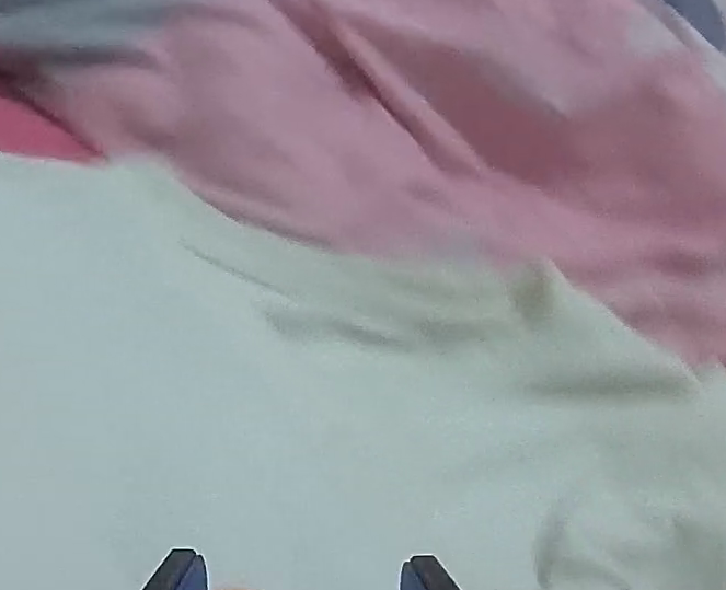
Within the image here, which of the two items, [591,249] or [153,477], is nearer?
[153,477]

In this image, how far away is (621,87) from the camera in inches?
17.06

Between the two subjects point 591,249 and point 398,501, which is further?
point 591,249

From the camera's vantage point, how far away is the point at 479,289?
346 mm

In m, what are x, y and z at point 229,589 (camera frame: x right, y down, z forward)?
(-0.034, 0.076, 0.201)

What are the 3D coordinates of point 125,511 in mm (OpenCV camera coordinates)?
(-61, 55, 201)

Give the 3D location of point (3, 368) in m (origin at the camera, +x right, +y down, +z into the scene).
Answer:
(-0.100, 0.019, 0.213)

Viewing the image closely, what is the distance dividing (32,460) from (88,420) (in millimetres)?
24

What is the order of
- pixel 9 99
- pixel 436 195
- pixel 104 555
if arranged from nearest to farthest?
pixel 104 555 → pixel 9 99 → pixel 436 195

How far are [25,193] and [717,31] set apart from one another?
532 mm

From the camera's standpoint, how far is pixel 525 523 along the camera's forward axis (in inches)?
11.37

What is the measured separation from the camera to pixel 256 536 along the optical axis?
22.0 cm

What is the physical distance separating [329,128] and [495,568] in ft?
0.674

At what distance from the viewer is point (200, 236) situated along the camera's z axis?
30.6 centimetres

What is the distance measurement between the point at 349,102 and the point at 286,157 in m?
0.065

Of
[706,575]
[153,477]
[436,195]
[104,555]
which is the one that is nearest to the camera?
[104,555]

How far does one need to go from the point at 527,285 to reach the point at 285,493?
0.158 m

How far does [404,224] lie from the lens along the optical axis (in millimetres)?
357

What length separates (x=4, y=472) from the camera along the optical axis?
0.189 metres

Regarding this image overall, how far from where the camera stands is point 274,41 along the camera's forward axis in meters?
0.366

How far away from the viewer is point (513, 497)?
296 mm

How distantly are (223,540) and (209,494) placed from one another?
0.015 meters

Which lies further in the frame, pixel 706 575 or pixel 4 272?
pixel 706 575
